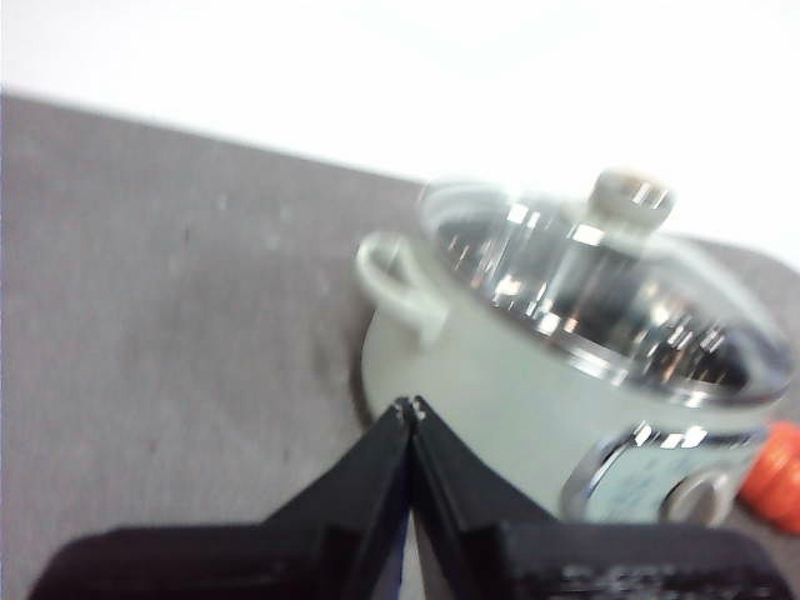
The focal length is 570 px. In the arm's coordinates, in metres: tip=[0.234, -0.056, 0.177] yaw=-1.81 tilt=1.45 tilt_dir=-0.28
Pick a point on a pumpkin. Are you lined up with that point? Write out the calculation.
Pumpkin: at (778, 474)
Spot straight below the gripper: below the image
Gap right in the image ≈ 0.313 m
Gap up in the image ≈ 0.194 m
Image right, in the arm's axes = (cos(yaw), sin(yaw)) = (cos(-1.81), sin(-1.81)) = (-0.237, -0.972)
Image up, in the arm's axes = (-sin(yaw), cos(yaw)) = (0.972, -0.237)
Move = gap right × image right + gap up × image up = 0.313 × (-0.237, -0.972) + 0.194 × (0.972, -0.237) = (0.114, -0.350) m
New position = tip + move = (0.234, -0.056) + (0.114, -0.350) = (0.348, -0.406) m
Length of the move = √(0.114² + (-0.350)²) = 0.368 m
Lined up (within 0.02 m)? 0.368 ≥ 0.02, so no
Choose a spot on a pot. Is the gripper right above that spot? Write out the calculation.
Pot: at (551, 374)
Spot straight below the gripper: below the image
Gap right in the image ≈ 0.082 m
Gap up in the image ≈ 0.108 m
Image right, in the arm's axes = (cos(yaw), sin(yaw)) = (cos(-1.81), sin(-1.81)) = (-0.237, -0.972)
Image up, in the arm's axes = (-sin(yaw), cos(yaw)) = (0.972, -0.237)
Move = gap right × image right + gap up × image up = 0.082 × (-0.237, -0.972) + 0.108 × (0.972, -0.237) = (0.086, -0.105) m
New position = tip + move = (0.234, -0.056) + (0.086, -0.105) = (0.320, -0.161) m
Length of the move = √(0.086² + (-0.105)²) = 0.136 m
Lined up (within 0.02 m)? 0.136 ≥ 0.02, so no
